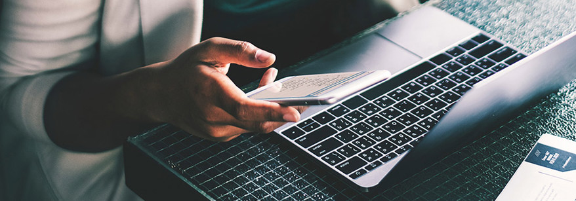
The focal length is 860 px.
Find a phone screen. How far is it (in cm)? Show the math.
Location: (308, 84)
Edge pixels: (249, 96), (372, 71)
Size in the image = √((372 - 249)² + (96 - 71)²) = 126 px
Real size ≈ 11.7 cm
Depth = focal length × real size / size in the image = 860 × 11.7 / 126 = 79.9 cm
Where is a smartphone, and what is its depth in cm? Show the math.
Location: (317, 88)
Edge pixels: (249, 97), (388, 76)
Size in the image = √((388 - 249)² + (97 - 76)²) = 141 px
Real size ≈ 12.7 cm
Depth = focal length × real size / size in the image = 860 × 12.7 / 141 = 77.5 cm
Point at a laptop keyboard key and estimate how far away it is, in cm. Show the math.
Location: (315, 136)
Edge pixels: (298, 143), (333, 129)
Size in the image = √((333 - 298)² + (143 - 129)²) = 38 px
Real size ≈ 3.8 cm
Depth = focal length × real size / size in the image = 860 × 3.8 / 38 = 86.0 cm
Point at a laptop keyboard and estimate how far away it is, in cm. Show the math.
Location: (399, 108)
Edge pixels: (314, 155), (509, 47)
Size in the image = √((509 - 314)² + (155 - 47)²) = 223 px
Real size ≈ 23.2 cm
Depth = focal length × real size / size in the image = 860 × 23.2 / 223 = 89.5 cm
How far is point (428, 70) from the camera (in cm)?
96.8
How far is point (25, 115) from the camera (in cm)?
95.6
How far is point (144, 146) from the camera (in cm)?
84.2
